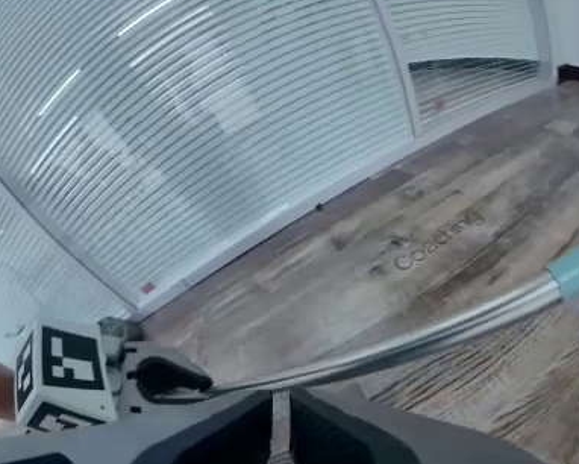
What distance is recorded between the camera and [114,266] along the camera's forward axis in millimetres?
617

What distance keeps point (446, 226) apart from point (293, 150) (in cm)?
43.1

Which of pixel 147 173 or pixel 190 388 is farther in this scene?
pixel 147 173

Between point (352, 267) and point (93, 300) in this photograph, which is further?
point (93, 300)

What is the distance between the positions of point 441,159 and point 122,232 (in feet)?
3.119

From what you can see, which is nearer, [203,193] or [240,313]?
[240,313]

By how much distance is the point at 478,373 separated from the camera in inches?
8.21

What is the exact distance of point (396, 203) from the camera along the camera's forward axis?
54.1cm

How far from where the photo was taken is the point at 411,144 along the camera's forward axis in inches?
27.59

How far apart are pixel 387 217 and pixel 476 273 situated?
240mm

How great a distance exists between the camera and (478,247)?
0.345 metres

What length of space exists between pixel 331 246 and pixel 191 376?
1.307 ft

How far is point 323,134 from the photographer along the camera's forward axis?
0.640m

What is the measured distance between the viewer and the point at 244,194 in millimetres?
659

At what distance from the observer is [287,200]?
0.699 meters

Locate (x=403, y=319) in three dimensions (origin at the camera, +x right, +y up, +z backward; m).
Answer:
(0.180, -0.129, -0.317)

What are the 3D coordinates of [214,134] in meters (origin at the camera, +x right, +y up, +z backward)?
(-0.190, 0.257, -0.571)
